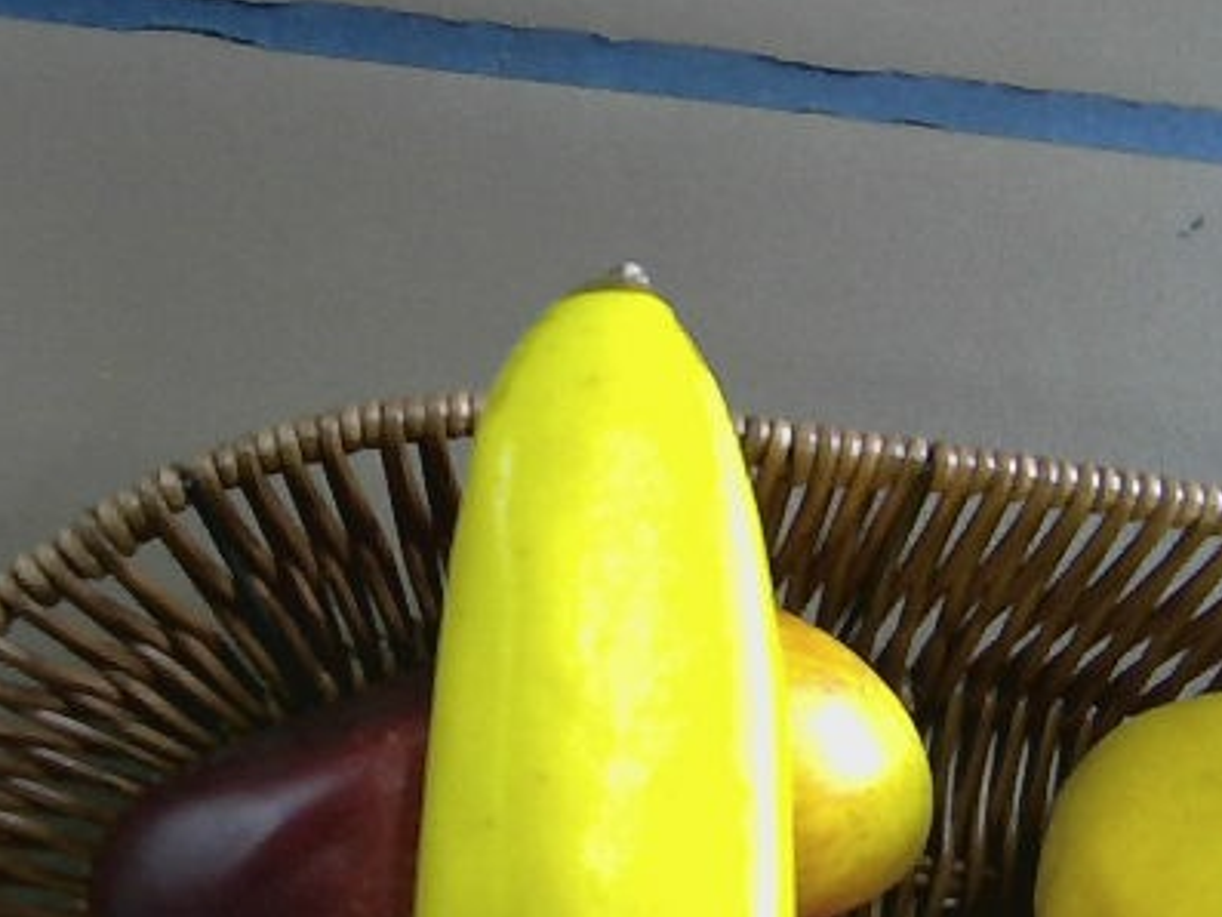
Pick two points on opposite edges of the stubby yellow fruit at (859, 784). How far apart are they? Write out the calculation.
Physical span ≈ 3.6 cm
Edges: (851, 649), (867, 901)
Span in the image = sqrt((867 - 851)^2 + (901 - 649)^2) = 253 px
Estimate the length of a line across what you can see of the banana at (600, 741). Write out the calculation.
Physical span ≈ 3.2 cm
Edges: (432, 741), (783, 741)
Span in the image = 783 - 432 = 351 px
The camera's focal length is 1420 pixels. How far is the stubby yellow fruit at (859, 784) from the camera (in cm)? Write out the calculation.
Depth = focal length * physical span / span in the image = 1420 * 3.6 / 253 = 20.2 cm
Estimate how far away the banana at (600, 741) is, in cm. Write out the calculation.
Depth = focal length * physical span / span in the image = 1420 * 3.2 / 351 = 12.9 cm
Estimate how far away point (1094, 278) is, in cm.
25.8
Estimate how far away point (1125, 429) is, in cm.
25.6
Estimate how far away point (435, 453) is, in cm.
20.9
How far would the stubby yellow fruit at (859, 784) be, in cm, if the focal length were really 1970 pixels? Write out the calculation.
Depth = focal length * physical span / span in the image = 1970 * 3.6 / 253 = 28.0 cm
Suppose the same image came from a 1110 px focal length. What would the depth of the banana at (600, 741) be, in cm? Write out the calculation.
Depth = focal length * physical span / span in the image = 1110 * 3.2 / 351 = 10.1 cm
